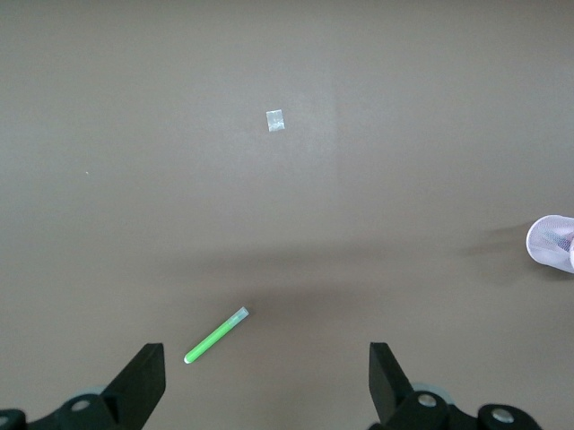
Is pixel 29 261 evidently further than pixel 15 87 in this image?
Yes

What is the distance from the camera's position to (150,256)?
21.88 inches

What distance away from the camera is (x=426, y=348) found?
0.576 m

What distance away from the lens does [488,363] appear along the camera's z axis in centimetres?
57.9

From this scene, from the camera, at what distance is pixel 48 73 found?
0.519 m

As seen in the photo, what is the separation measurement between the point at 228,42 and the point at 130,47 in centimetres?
14.7

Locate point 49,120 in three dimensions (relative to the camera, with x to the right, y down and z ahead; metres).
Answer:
(-0.368, -0.151, 0.528)

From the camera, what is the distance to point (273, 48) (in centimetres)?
51.5

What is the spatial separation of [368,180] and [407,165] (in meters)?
0.065

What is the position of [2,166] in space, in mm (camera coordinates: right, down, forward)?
(-448, -82, 537)

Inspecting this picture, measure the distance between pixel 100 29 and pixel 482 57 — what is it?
1.880ft

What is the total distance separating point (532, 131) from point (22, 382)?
0.923 metres

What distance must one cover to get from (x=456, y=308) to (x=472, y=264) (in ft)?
0.252

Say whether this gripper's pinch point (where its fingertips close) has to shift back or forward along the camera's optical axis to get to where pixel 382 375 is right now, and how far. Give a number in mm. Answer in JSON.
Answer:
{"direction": "back", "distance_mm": 38}

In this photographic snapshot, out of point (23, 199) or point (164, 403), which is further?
point (164, 403)

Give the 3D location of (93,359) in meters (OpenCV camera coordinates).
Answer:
(-0.329, 0.237, 0.578)

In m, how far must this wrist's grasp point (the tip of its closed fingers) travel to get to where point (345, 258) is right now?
0.404

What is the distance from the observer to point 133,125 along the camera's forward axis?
0.529m

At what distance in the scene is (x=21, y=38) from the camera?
1.683 feet

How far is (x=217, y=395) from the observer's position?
58.6cm

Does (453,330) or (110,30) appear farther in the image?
(453,330)

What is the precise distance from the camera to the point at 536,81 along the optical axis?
1.711ft

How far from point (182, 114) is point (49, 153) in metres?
0.217

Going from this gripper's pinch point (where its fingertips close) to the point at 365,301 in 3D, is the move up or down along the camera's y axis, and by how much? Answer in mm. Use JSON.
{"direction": "down", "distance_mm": 72}

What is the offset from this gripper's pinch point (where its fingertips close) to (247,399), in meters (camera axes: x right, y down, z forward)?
(-0.062, 0.246, 0.423)
